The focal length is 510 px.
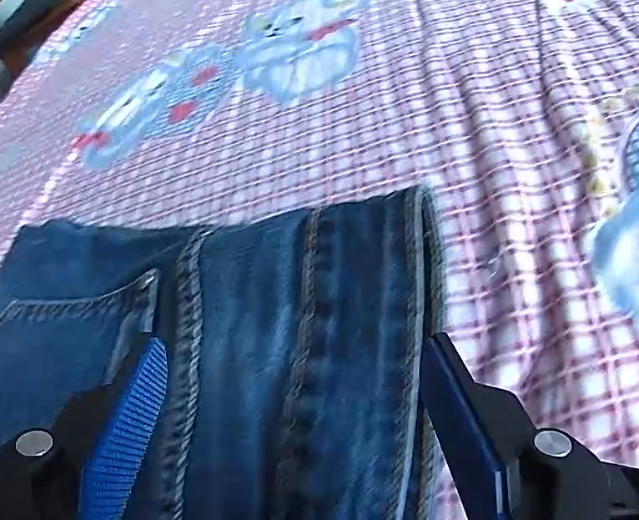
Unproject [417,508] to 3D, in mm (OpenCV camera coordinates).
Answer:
(30, 76, 141)

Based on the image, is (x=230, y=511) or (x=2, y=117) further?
(x=2, y=117)

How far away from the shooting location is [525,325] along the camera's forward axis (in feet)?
0.599

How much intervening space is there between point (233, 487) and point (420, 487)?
0.210 feet

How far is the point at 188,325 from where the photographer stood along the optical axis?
202mm

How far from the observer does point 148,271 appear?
23.2cm

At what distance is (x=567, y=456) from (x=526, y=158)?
0.609ft

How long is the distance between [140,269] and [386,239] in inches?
5.08

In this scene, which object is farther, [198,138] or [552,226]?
[198,138]

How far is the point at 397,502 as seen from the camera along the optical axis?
14.2 centimetres

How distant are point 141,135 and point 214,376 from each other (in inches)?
10.59

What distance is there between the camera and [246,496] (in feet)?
0.528

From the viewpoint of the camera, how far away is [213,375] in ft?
0.617

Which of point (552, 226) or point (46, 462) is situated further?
point (552, 226)

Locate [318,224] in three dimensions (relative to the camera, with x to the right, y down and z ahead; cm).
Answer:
(0.0, -1.3, 18.7)

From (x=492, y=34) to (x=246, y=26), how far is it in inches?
9.52

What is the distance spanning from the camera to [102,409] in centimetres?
8.7

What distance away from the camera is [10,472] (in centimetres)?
6.5

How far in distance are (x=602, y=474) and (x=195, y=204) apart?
274 mm

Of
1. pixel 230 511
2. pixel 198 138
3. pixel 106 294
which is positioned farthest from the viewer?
pixel 198 138

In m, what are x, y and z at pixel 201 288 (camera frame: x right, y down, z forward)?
(-0.047, 0.012, 0.204)

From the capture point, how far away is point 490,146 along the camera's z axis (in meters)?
0.239

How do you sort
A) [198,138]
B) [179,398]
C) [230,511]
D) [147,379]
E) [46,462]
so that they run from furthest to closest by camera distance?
[198,138] > [179,398] > [230,511] > [147,379] > [46,462]
